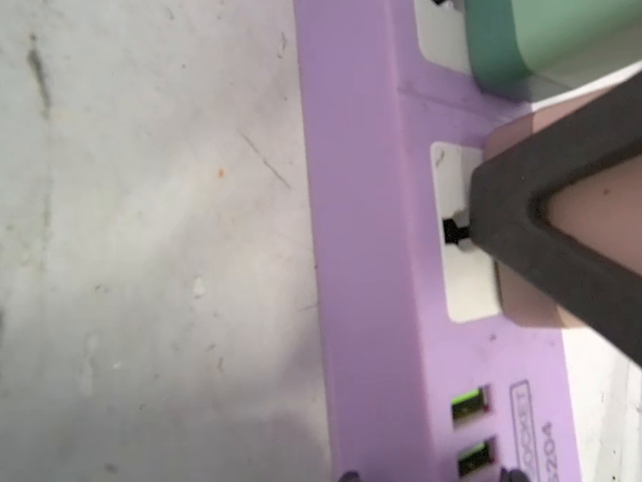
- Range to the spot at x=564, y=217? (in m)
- approx. 0.083 meters
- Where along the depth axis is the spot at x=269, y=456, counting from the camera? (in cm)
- approx. 10.4 centimeters
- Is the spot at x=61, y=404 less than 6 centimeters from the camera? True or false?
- false
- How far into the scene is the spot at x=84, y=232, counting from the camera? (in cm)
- approx. 9.2 centimeters
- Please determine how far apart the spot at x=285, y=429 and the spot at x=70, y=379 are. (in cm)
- approx. 3.9 centimeters
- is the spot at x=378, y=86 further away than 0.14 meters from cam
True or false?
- false
